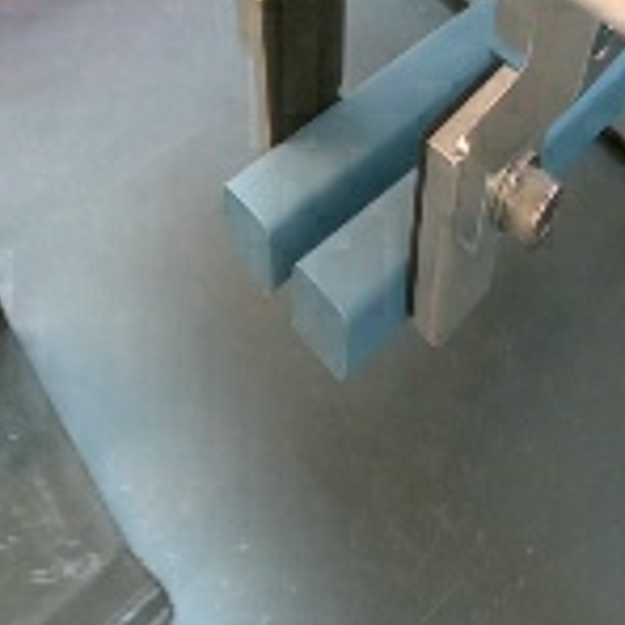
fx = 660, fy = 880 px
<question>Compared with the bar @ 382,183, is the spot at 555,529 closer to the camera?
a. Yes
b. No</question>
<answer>b</answer>
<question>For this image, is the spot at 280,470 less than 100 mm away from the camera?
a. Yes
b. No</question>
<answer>b</answer>
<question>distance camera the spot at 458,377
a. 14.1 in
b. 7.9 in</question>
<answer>b</answer>
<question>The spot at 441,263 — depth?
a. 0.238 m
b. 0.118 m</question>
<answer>b</answer>
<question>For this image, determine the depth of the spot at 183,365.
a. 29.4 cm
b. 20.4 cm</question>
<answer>b</answer>
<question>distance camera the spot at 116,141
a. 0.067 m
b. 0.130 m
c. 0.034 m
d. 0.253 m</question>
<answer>d</answer>
